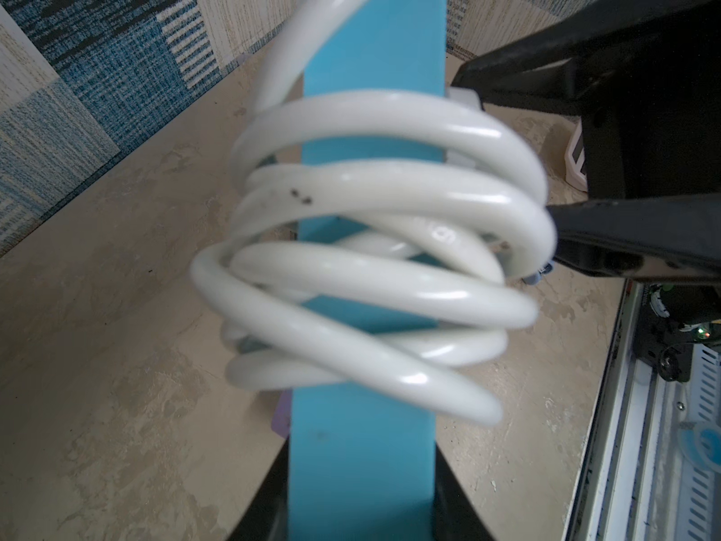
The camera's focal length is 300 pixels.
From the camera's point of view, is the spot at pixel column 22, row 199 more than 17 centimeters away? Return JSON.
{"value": true}
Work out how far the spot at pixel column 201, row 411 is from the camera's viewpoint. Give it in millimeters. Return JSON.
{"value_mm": 331}
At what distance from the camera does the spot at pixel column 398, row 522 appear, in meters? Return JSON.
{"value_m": 0.06}
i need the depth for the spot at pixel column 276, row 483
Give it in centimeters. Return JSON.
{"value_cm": 7}
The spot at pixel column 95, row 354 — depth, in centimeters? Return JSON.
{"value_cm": 34}
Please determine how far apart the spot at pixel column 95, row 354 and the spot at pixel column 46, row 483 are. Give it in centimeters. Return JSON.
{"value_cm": 11}
